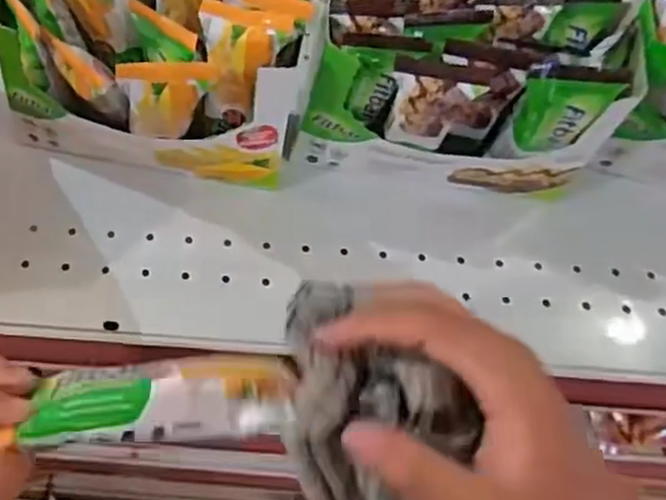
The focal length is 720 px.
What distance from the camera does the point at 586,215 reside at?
0.514 metres

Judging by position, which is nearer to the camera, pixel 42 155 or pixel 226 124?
pixel 226 124

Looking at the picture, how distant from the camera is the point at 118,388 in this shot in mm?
316

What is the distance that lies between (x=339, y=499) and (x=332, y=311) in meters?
0.079

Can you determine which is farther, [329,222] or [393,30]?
[329,222]

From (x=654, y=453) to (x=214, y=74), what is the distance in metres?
0.505

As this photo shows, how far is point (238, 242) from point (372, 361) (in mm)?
165

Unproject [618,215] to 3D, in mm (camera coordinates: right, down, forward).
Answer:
(184, -27, 520)

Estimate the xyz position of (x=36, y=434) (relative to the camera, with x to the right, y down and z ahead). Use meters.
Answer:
(-0.123, 0.075, 0.291)

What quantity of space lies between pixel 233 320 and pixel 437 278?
13.3 centimetres

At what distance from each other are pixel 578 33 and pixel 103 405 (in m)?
0.341

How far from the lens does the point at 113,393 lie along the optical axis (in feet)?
1.028

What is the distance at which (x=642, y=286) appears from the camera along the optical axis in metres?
0.504

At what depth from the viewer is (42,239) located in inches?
17.09

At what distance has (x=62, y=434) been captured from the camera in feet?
0.974

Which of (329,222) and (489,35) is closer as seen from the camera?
(489,35)

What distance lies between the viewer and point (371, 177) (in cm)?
48.9

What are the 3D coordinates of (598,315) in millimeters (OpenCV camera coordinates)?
(158, 36, 488)

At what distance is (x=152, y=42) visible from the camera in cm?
38.6

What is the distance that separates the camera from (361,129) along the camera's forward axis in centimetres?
44.0

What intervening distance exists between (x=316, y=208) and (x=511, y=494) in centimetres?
22.0
